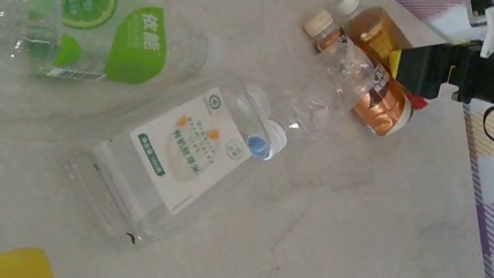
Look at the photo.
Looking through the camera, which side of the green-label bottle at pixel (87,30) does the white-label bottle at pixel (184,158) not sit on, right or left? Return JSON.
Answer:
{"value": "left"}
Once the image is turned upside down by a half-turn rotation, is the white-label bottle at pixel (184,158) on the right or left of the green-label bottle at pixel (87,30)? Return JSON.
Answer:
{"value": "left"}
